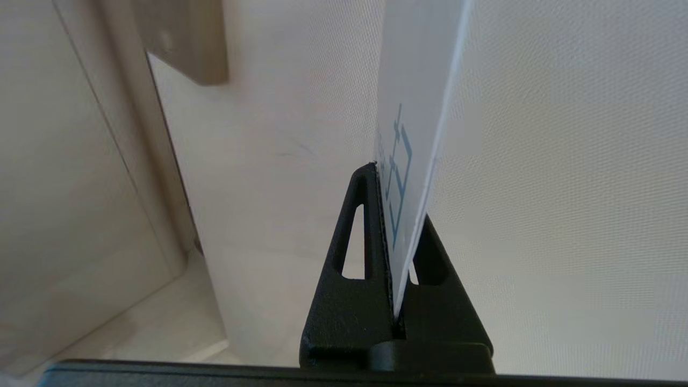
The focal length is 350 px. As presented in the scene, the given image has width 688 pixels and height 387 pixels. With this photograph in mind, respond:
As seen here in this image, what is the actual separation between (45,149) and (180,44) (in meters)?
0.51

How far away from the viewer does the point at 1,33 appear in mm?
430

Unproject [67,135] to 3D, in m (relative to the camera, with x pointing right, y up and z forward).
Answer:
(-0.452, 0.099, 0.556)

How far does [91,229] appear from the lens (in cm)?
69.2

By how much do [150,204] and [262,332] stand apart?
42.6cm

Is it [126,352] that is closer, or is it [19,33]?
[19,33]

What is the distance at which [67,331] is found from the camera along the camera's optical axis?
2.677 feet

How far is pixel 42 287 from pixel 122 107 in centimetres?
42.4

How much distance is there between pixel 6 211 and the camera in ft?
1.82

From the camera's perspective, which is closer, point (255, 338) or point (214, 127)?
point (214, 127)

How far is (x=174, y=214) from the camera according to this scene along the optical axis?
857mm

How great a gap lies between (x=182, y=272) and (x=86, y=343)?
0.28 m

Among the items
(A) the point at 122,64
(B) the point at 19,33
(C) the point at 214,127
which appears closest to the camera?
(C) the point at 214,127

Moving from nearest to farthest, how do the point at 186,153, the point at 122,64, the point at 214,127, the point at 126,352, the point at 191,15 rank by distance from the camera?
the point at 191,15, the point at 214,127, the point at 186,153, the point at 122,64, the point at 126,352

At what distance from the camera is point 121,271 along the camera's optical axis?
2.713ft

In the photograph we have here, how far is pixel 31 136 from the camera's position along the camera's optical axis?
518 mm

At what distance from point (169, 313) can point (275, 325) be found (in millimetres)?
628

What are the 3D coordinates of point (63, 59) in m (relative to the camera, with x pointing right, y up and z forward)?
(-0.408, 0.199, 0.493)

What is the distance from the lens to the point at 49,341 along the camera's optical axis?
0.79 meters

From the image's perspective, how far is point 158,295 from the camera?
97.8 cm

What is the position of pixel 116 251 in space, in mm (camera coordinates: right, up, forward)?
(-519, -129, 779)

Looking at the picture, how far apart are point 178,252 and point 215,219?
2.129 ft

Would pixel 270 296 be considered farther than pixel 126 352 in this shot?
No
